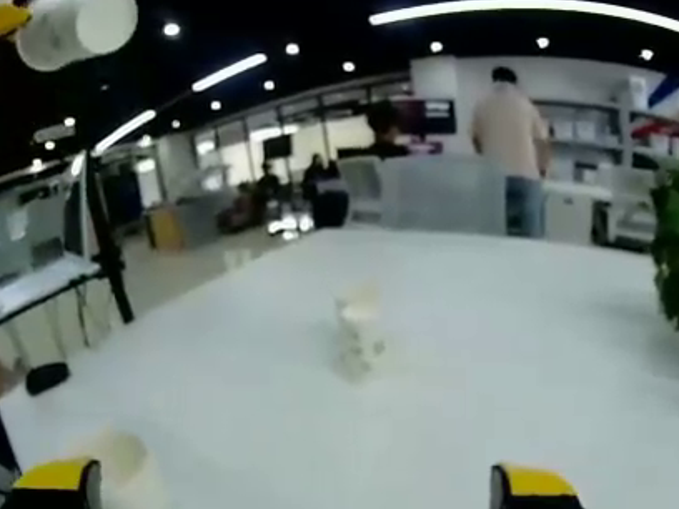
What's nearer the camera in this picture, point (386, 232) or the white table at (523, 375)?
[A] point (386, 232)
[B] the white table at (523, 375)
Answer: B
Could you estimate how far point (528, 258) is from the camera?
[A] 136.8cm
[B] 83.3cm
Answer: B
Please report the distance between the lens and point (252, 498).
[A] 44.6cm
[B] 25.0cm
[C] 14.0cm
Answer: B
Farther one, point (526, 64) or point (496, 100)?
[A] point (496, 100)
[B] point (526, 64)
Answer: B
Quick one: depth of point (530, 306)?
[A] 56.9cm
[B] 40.2cm
Answer: A
For this image, determine the depth of point (262, 123).
[A] 837.2cm
[B] 573.2cm
Answer: B
How far is it from point (386, 232) over to the white table at (523, 375)?
[A] 89.3cm
[B] 43.3cm
Answer: A
